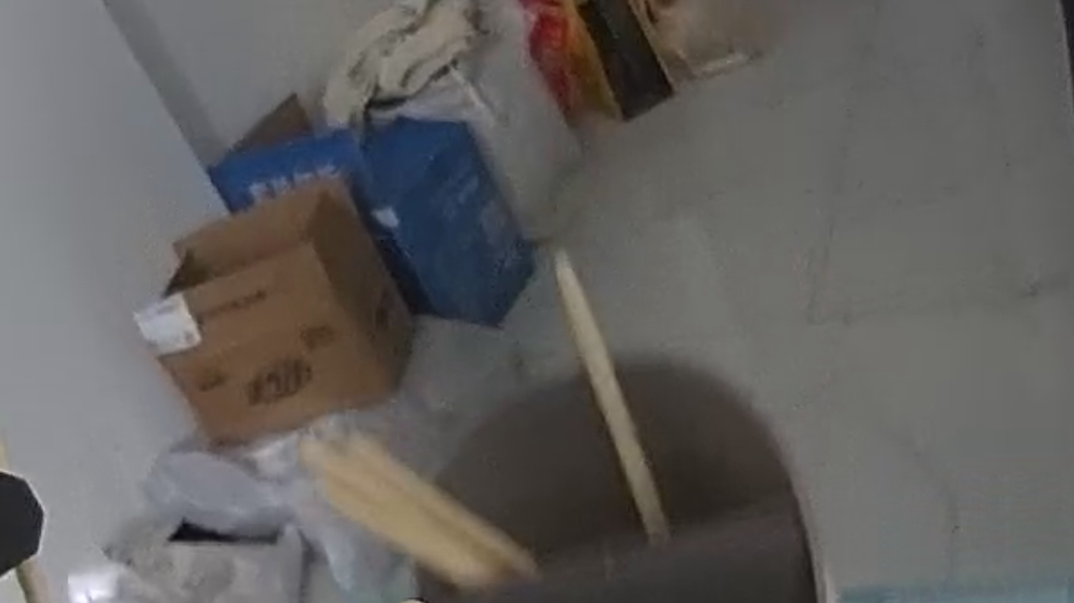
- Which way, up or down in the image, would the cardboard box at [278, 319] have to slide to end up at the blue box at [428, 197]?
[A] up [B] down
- A
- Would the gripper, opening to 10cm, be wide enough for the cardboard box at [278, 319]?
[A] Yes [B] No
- B
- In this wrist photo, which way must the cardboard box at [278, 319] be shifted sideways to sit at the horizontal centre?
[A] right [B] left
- A
